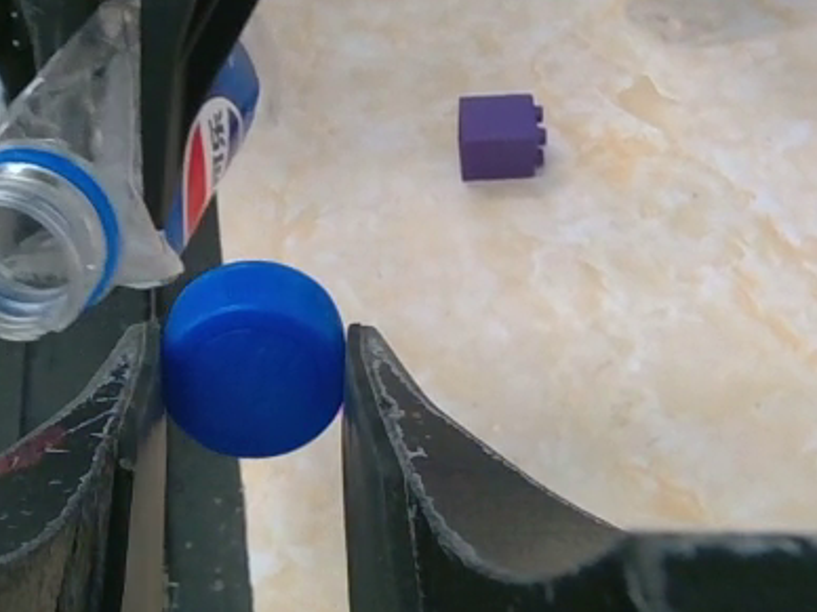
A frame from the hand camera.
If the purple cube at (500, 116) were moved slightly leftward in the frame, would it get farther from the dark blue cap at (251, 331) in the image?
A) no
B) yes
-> A)
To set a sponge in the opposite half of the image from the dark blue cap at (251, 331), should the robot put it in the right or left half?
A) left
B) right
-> B)
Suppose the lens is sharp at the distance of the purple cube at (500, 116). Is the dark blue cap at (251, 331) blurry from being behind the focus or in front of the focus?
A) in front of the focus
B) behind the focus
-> A)
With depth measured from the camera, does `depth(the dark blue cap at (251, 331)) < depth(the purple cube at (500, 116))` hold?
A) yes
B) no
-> A)
